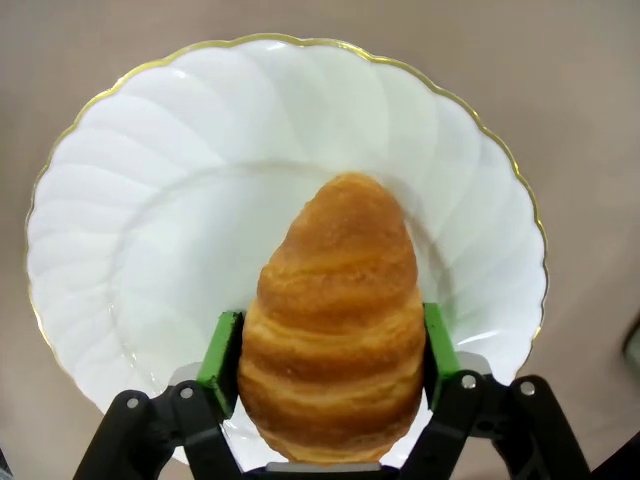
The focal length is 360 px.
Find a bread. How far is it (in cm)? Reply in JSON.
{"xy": [330, 374], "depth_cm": 9.8}
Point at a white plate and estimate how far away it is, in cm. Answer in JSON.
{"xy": [172, 189], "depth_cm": 11.5}
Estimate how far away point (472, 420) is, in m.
0.08
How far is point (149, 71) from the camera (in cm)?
9.1
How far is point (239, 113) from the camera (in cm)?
10.3
